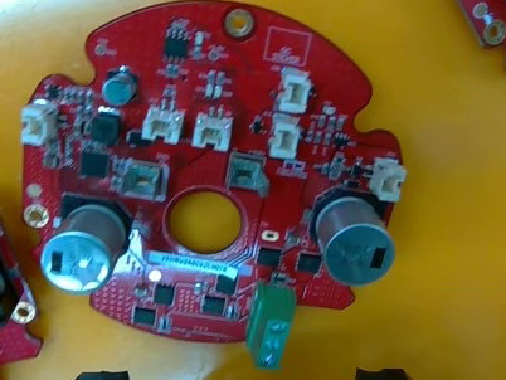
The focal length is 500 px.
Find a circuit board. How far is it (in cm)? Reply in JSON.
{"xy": [208, 178], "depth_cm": 12.0}
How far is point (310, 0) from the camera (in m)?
0.121
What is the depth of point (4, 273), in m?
0.121
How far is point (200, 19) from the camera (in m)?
0.107
